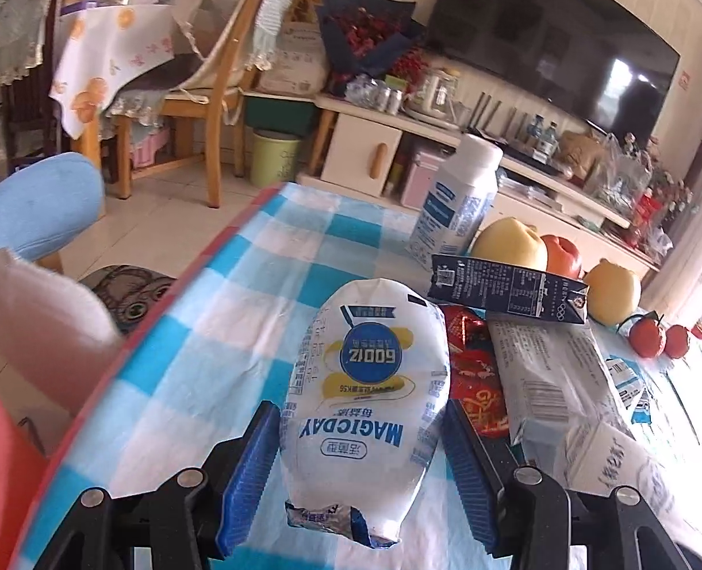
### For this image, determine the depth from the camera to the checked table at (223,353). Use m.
0.201 meters

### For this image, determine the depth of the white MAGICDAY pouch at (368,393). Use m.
0.107 meters

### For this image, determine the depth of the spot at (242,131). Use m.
1.385 meters

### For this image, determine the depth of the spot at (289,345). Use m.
0.221 meters

